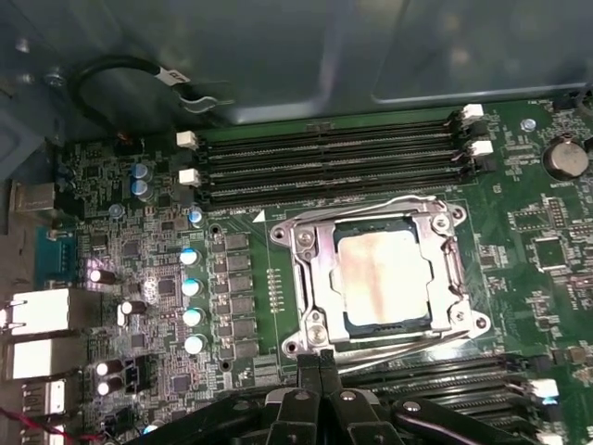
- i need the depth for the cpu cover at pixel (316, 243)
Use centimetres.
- 18.3 cm
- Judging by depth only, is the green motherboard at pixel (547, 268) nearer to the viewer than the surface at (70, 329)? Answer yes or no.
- no
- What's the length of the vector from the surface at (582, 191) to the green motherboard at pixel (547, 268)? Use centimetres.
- 5.0 cm
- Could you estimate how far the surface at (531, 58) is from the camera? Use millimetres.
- 176 mm
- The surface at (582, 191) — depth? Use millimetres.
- 199 mm
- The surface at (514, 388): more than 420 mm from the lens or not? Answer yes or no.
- no
